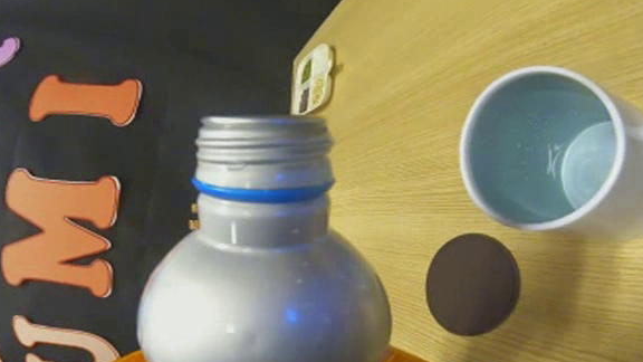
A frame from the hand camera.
Measure how much further back pixel (45, 62) is relative to the silver bottle seen at (265, 299). Use inches.
=> 18.5
Estimate the camera's range to the dark round coaster seen at (472, 284). Use inches.
=> 7.7
How much distance lies between the dark round coaster seen at (472, 284) and the silver bottle seen at (265, 299), point to point, in inches?
=> 6.3
How far back from the lens is pixel (308, 317), in inches?
=> 3.0
What's the distance to pixel (282, 279) from the camera position, in inches?
=> 3.2
Give the 3D distance separating pixel (175, 287) and pixel (282, 279). Use inches.
=> 1.0
